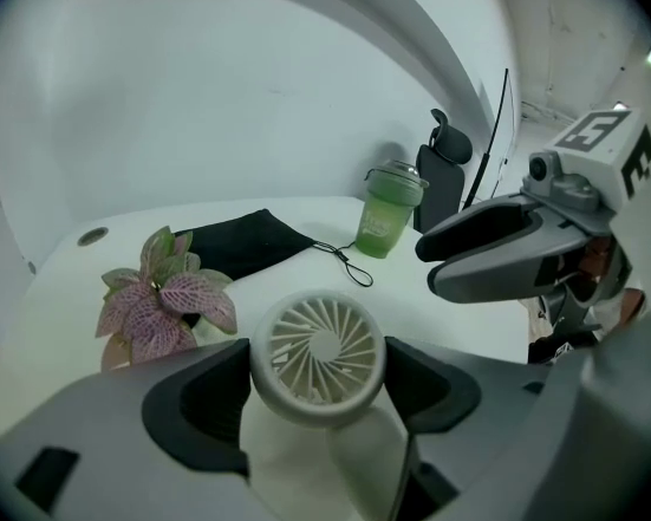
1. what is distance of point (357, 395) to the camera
About 8.0 cm.
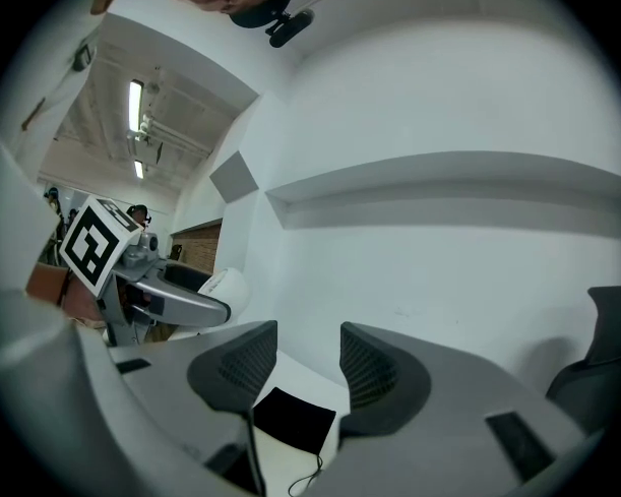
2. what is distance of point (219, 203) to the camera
About 121.5 cm.
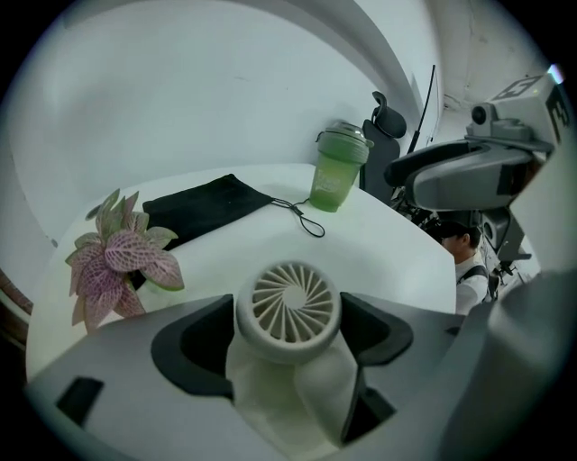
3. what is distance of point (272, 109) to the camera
About 39.5 cm.
